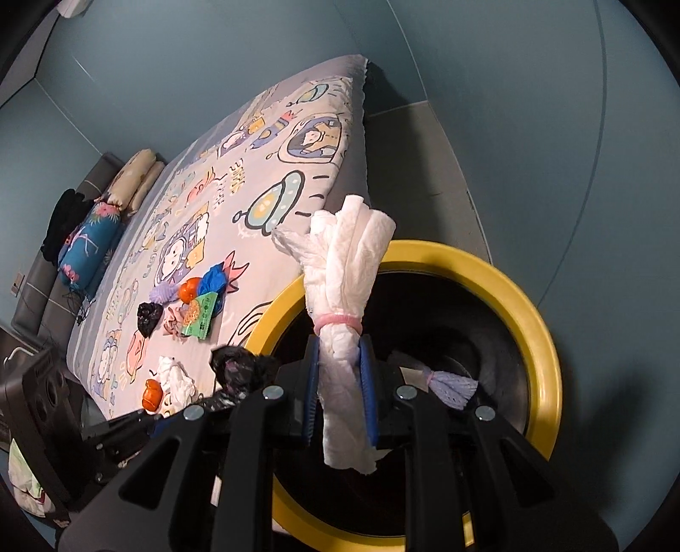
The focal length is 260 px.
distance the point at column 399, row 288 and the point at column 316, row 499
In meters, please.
0.221
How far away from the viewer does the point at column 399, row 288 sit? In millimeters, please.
246
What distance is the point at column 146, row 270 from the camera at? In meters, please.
0.712
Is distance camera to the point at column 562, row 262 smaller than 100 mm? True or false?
false
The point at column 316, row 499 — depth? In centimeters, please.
17.3
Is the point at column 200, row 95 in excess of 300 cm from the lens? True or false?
false
